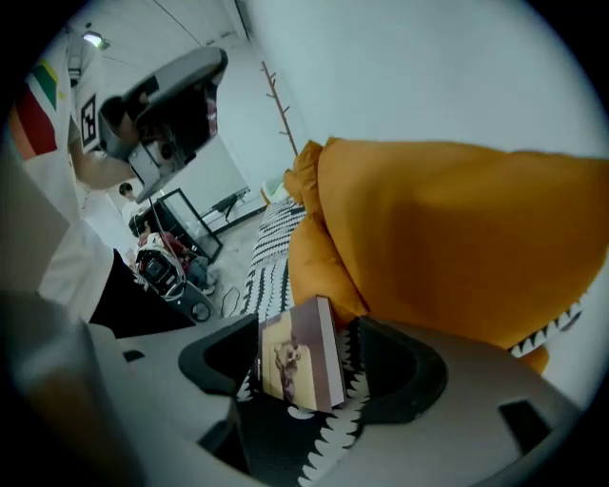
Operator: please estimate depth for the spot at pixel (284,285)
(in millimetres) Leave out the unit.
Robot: 450
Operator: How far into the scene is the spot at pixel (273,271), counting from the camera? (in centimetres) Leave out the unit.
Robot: 52.8
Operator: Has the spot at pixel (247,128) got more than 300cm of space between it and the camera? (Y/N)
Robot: N
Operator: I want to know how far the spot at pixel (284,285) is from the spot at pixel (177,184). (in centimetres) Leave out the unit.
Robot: 296.5
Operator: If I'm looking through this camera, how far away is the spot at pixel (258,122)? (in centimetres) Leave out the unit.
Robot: 156.8
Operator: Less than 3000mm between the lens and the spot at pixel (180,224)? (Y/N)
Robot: Y
